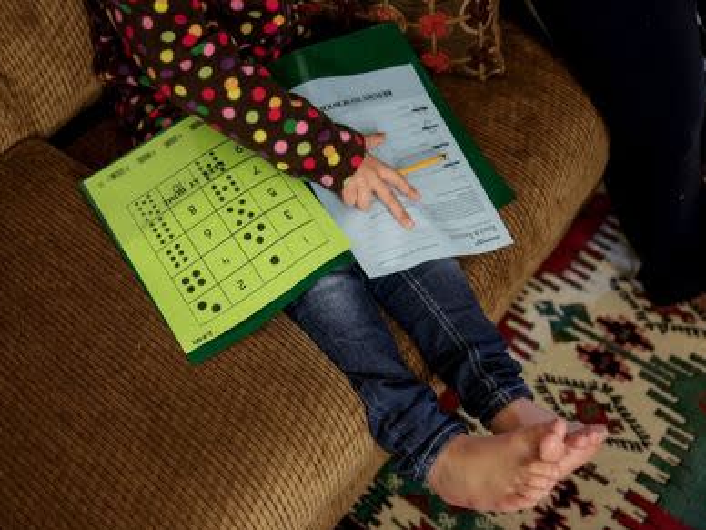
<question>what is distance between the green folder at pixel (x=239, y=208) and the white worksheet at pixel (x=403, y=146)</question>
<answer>18.8 centimeters</answer>
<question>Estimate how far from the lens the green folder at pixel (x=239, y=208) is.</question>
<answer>110.7 centimeters</answer>
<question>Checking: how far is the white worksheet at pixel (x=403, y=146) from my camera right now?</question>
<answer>115.8 centimeters</answer>
